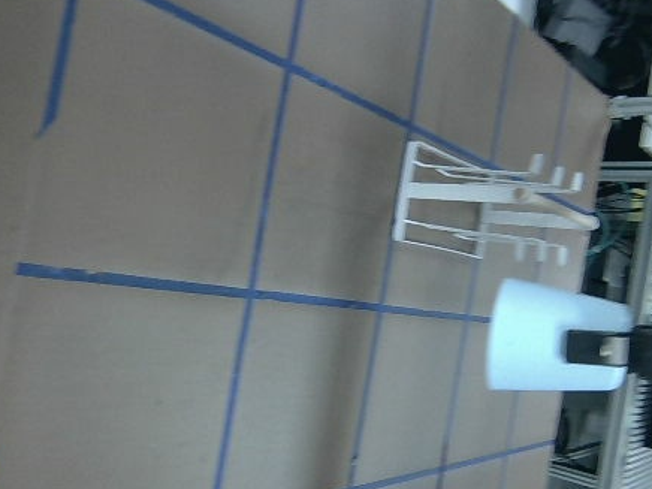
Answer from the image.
If I drew a straight line from pixel 524,102 to pixel 162,247, how long would it be, in inches?
around 29.6 inches

What distance is there between pixel 480,147 and pixel 216,8, in inches?
around 21.1 inches

How far is pixel 172,135 from me, looking through this camera, in inches?
around 24.5 inches

What depth does the camera see pixel 229,474 at, in inches?
around 28.0 inches

Find the distance between pixel 504,401 and the camera. Measure in inches.
around 48.0 inches

Which of pixel 480,147 or pixel 162,247 is the shorter distance from the camera?
pixel 162,247

Tell me: pixel 524,102 or pixel 216,8, which is nearer the camera?
pixel 216,8

